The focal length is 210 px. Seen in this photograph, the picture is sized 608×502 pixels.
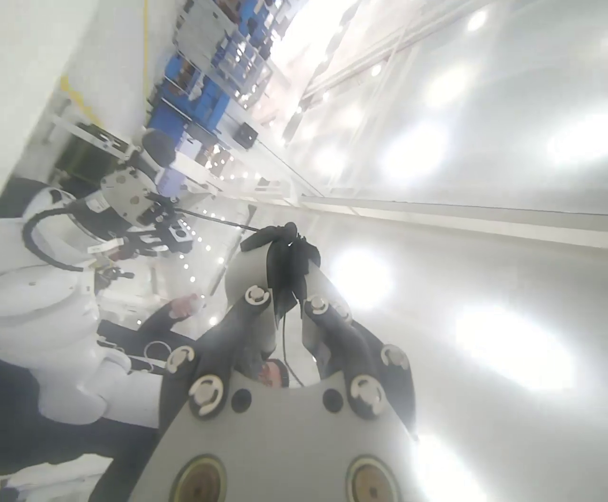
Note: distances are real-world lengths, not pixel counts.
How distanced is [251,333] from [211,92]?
5.885m

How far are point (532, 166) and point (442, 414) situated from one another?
3.658 m

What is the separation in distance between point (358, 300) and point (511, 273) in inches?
93.17

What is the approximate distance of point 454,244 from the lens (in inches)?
135.97

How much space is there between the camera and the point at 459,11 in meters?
3.842

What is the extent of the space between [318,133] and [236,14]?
312.7 centimetres

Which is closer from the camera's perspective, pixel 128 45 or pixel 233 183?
pixel 128 45

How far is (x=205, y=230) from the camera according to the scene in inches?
259.14

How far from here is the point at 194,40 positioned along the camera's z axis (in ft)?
12.563

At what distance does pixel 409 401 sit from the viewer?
6.2 cm

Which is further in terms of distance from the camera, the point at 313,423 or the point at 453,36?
the point at 453,36

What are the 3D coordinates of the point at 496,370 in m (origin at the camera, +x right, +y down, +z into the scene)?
(2.678, 1.580, 2.777)

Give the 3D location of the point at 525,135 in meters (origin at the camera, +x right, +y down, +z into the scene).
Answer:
(3.243, -1.583, 2.950)

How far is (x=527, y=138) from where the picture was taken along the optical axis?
9.615 ft

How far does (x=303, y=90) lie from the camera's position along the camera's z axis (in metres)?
5.753

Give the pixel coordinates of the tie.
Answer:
(285, 266)

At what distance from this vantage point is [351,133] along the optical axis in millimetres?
5360

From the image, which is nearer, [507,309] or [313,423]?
[313,423]
